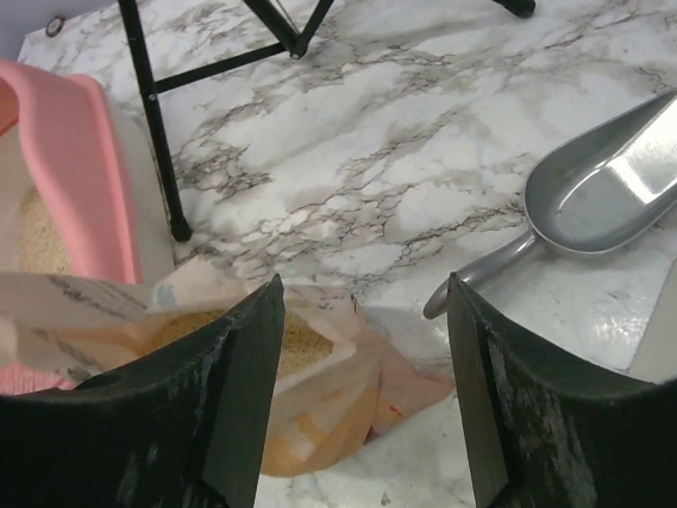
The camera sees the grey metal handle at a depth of 314 millimeters.
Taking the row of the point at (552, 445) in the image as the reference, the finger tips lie above it.
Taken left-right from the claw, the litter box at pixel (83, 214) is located 245 millimeters left.
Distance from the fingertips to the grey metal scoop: 263 millimeters.
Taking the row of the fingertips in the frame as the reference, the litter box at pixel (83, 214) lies above it.
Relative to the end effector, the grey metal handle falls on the right.
